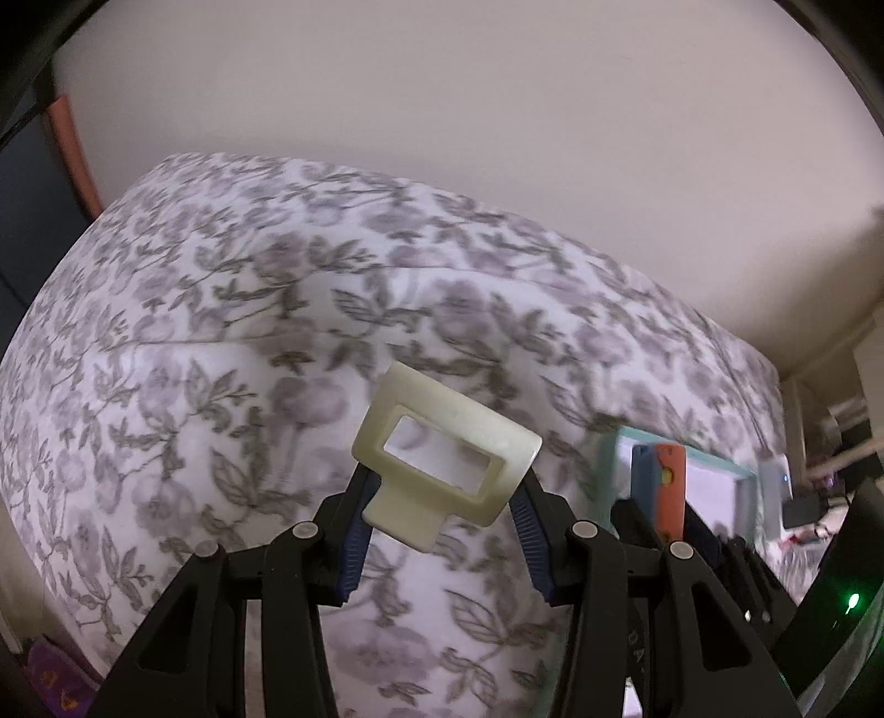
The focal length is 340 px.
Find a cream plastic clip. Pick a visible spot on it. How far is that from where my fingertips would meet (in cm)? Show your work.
Where the fingertips would meet: pixel (440, 468), depth ≈ 13.1 cm
Cream plastic clip: pixel (412, 502), depth ≈ 9.8 cm
Ahead = object depth - fingertip depth = 9.8 - 13.1 = -3.3 cm
Right of the fingertips ≈ -0.8 cm
Down from the fingertips ≈ 0.2 cm
Total distance = √(ahead² + right² + down²) = √((-3.3)² + (-0.8)² + 0.2²) = 3.4 cm
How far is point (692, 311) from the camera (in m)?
0.38
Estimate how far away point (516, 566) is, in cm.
22.8
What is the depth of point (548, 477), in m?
0.26
